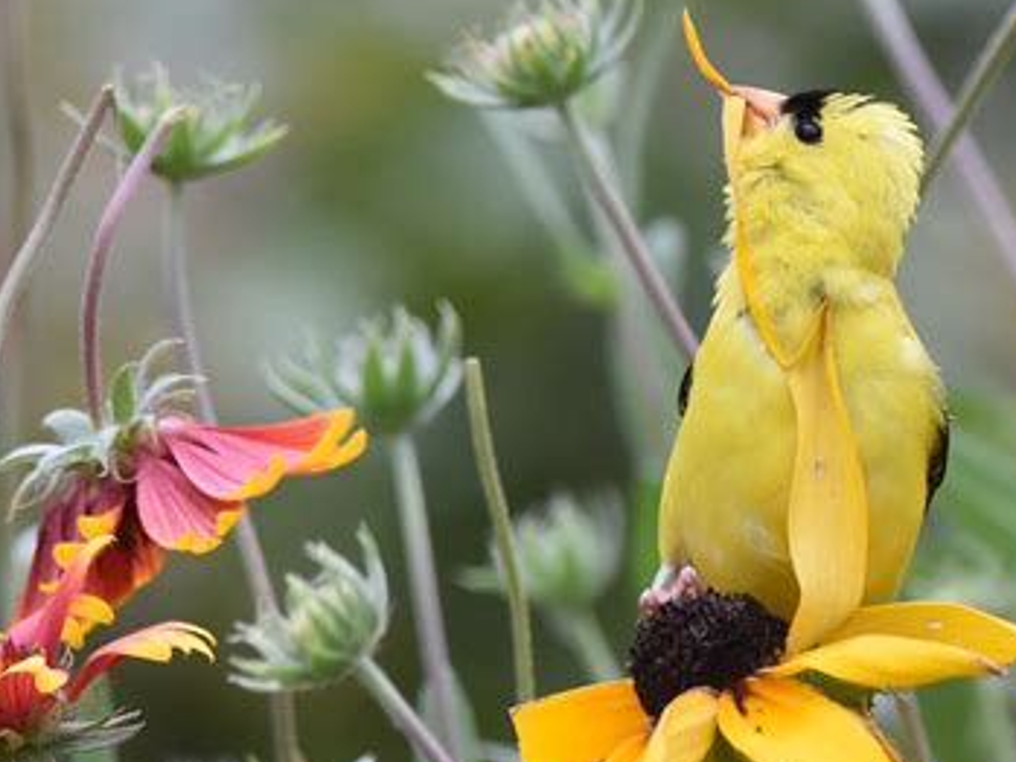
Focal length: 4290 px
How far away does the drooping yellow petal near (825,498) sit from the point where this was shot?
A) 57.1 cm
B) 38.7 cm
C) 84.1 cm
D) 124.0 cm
A) 57.1 cm
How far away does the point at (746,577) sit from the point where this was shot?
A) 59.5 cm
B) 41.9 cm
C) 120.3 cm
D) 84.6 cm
A) 59.5 cm
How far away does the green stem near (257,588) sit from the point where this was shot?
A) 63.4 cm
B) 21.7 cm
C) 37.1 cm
A) 63.4 cm
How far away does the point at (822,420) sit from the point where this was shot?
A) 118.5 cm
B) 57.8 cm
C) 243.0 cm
B) 57.8 cm
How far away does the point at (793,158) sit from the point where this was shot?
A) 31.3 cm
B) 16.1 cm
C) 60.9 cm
C) 60.9 cm
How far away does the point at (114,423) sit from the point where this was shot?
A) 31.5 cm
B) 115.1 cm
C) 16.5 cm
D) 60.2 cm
D) 60.2 cm
